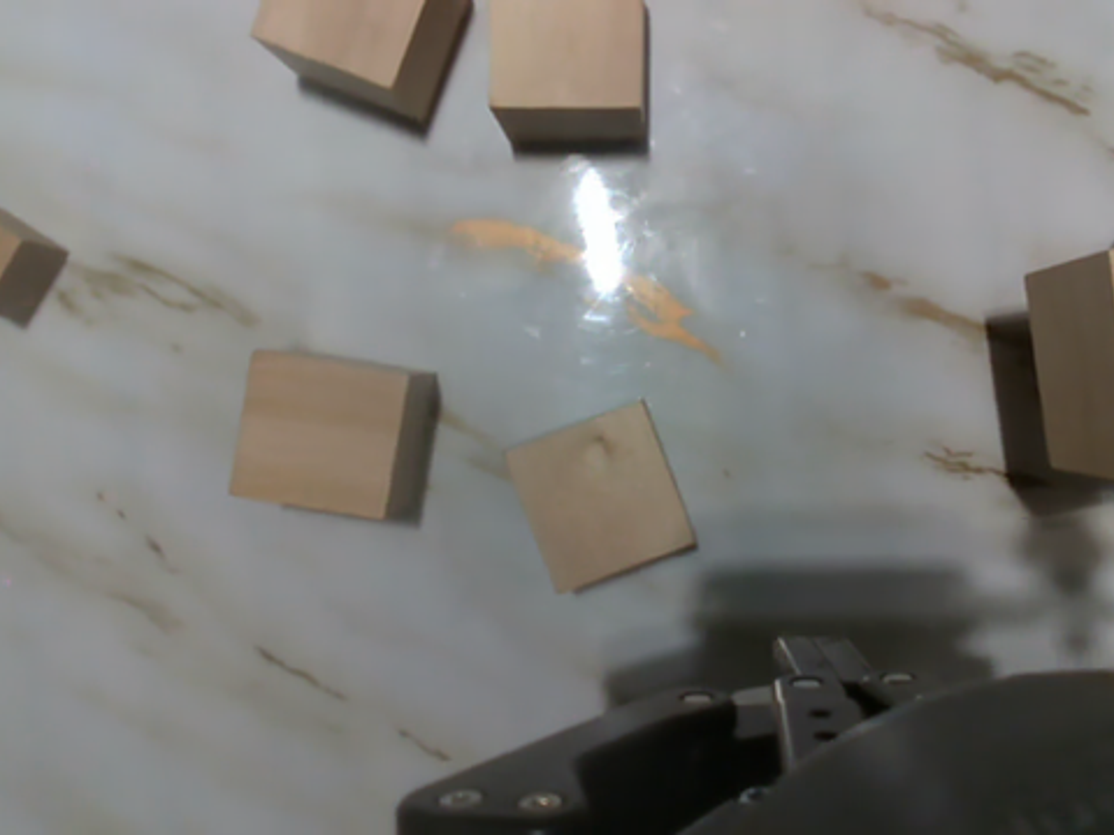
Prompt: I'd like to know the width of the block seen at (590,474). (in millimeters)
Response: Probably around 48 mm.

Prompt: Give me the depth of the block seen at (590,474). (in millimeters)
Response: Depth: 337 mm.

